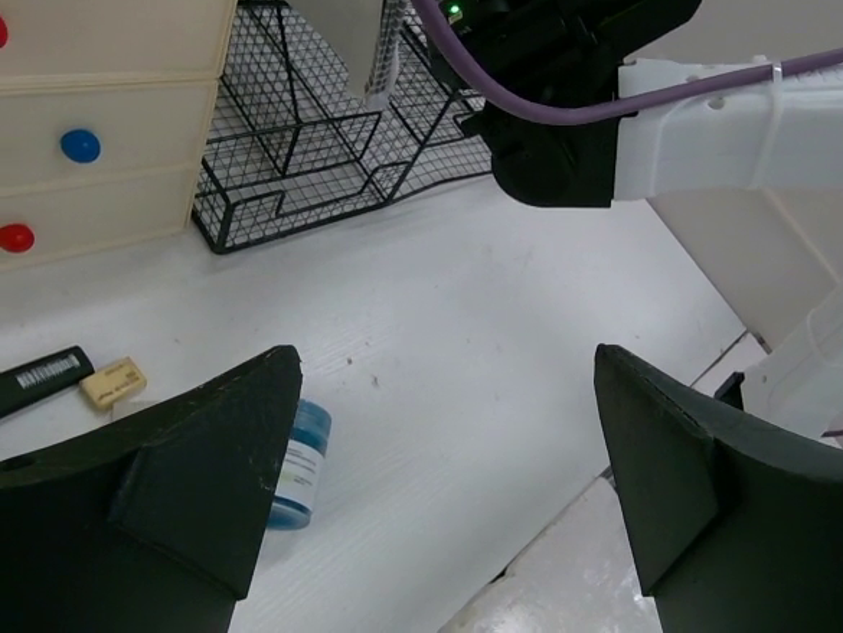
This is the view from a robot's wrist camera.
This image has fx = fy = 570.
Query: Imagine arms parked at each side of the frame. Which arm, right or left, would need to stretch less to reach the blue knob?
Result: left
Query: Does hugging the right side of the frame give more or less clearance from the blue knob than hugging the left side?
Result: more
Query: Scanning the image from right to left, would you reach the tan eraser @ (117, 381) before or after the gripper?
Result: after
